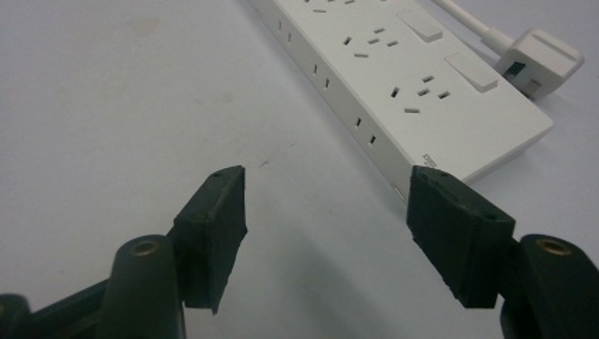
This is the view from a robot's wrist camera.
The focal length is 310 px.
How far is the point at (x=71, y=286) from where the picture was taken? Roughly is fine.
It's roughly 13 cm from the lens.
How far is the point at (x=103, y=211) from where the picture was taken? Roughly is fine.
It's roughly 14 cm from the lens.
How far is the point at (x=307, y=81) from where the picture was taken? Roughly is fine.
It's roughly 19 cm from the lens.
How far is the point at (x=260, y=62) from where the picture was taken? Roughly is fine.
It's roughly 20 cm from the lens.
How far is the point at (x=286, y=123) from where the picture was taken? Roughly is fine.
It's roughly 18 cm from the lens.
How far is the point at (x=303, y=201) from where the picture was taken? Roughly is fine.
It's roughly 15 cm from the lens.
